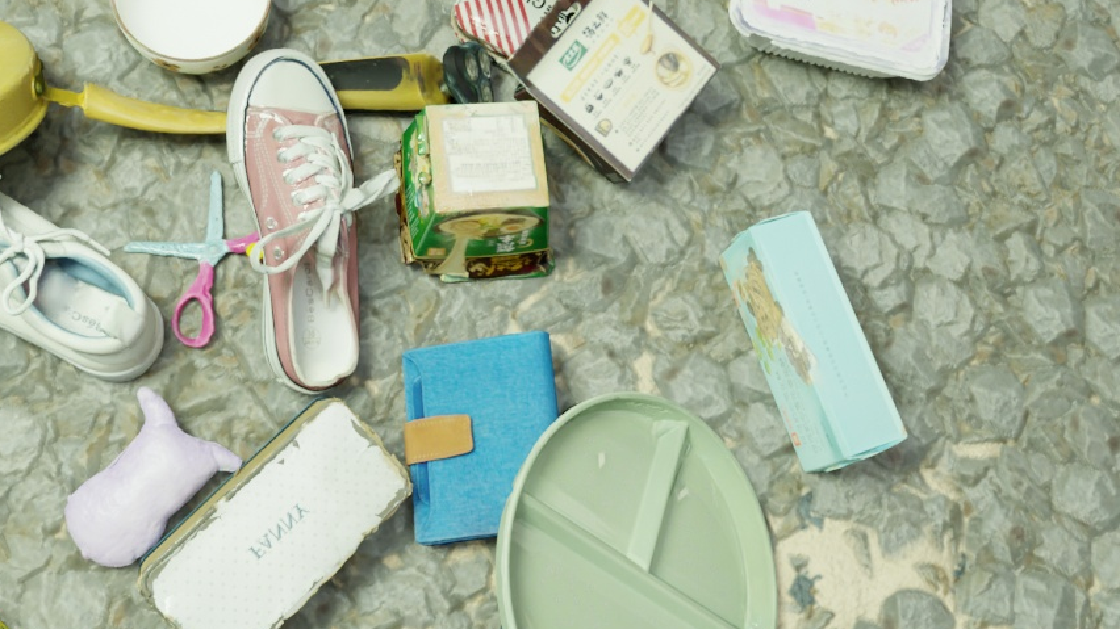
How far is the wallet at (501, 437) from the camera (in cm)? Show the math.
Edges: (480, 338), (480, 539)
Physical span ≈ 13.4 cm
Span in the image = 539 - 338 = 201 px
Focal length ≈ 1210 px
Distance = focal length · physical span / span in the image = 1210 · 13.4 / 201 = 80.7 cm
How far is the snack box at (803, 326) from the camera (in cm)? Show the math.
Edges: (760, 221), (859, 461)
Physical span ≈ 18.3 cm
Span in the image = √((859 - 760)² + (461 - 221)²) = 260 px
Distance = focal length · physical span / span in the image = 1210 · 18.3 / 260 = 85.2 cm
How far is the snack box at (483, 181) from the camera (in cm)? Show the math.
Edges: (473, 104), (473, 279)
Physical span ≈ 12.4 cm
Span in the image = 279 - 104 = 175 px
Distance = focal length · physical span / span in the image = 1210 · 12.4 / 175 = 85.7 cm
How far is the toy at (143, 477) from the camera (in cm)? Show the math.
Edges: (187, 433), (88, 560)
Physical span ≈ 10.4 cm
Span in the image = √((187 - 88)² + (560 - 433)²) = 161 px
Distance = focal length · physical span / span in the image = 1210 · 10.4 / 161 = 78.2 cm
